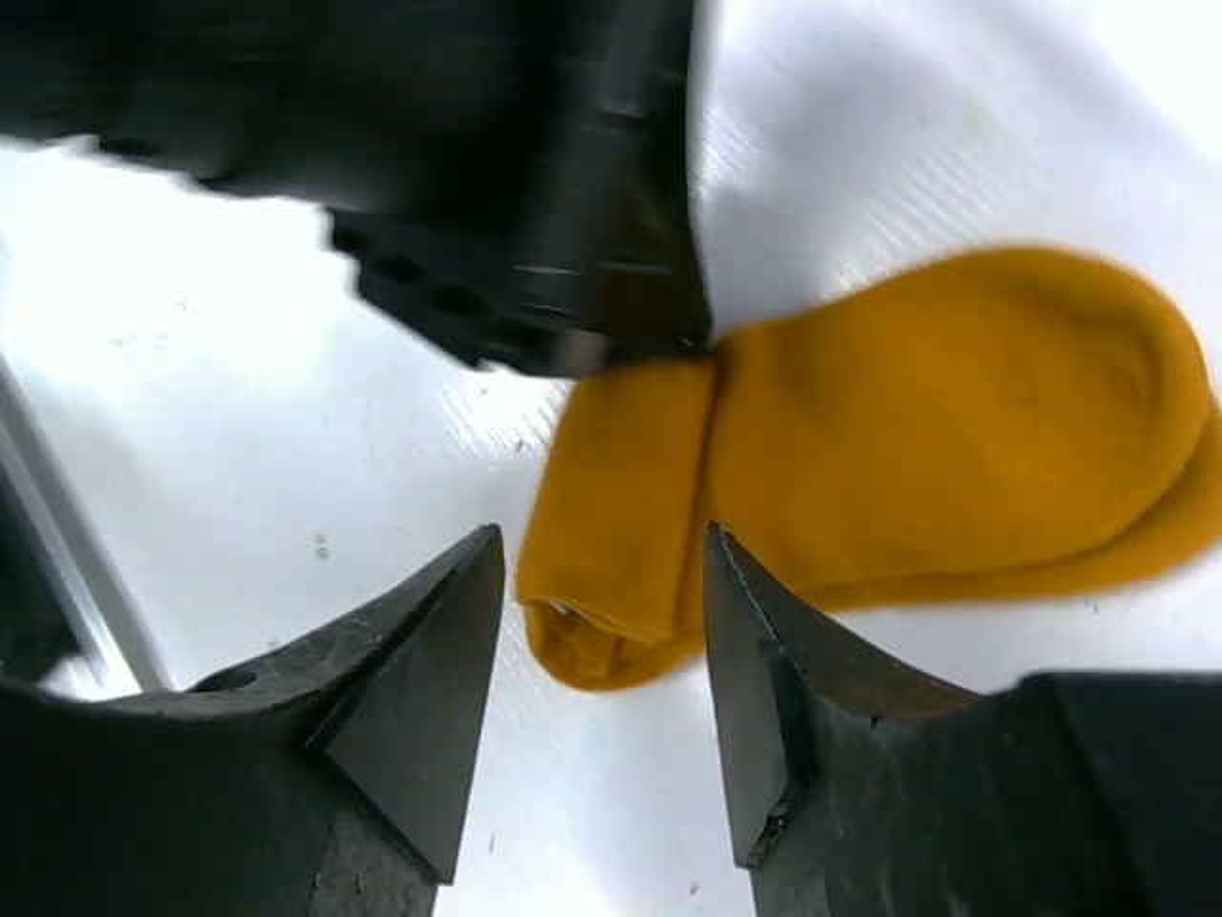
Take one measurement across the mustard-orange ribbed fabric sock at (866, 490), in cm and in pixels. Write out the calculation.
Real size ≈ 8.0 cm
Endpoints: (828, 306), (889, 601)
Size in pixels = sqrt((889 - 828)^2 + (601 - 306)^2) = 301 px
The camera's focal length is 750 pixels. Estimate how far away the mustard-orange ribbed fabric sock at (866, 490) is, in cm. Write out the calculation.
Distance from the camera = focal length * real size / size in pixels = 750 * 8.0 / 301 = 19.9 cm
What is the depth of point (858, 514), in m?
0.20
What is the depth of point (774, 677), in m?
0.08
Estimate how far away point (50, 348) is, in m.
0.31
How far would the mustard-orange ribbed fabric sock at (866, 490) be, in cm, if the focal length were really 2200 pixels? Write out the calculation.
Distance from the camera = focal length * real size / size in pixels = 2200 * 8.0 / 301 = 58.5 cm
